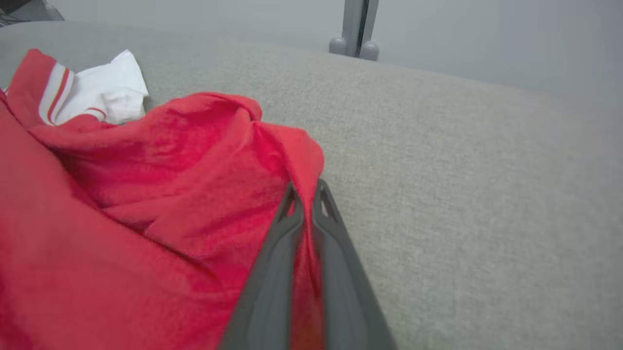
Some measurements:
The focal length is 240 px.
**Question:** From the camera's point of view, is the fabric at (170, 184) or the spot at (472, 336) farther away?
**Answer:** fabric at (170, 184)

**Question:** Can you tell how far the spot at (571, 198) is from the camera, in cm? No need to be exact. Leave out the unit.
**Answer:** 15

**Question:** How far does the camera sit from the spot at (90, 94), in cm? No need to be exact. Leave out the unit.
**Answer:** 20

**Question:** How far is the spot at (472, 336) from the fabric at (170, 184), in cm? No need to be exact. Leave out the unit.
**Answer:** 18

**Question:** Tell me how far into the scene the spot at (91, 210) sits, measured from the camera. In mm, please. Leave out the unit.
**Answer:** 118

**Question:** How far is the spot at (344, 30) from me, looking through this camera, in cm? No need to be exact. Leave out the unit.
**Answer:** 49

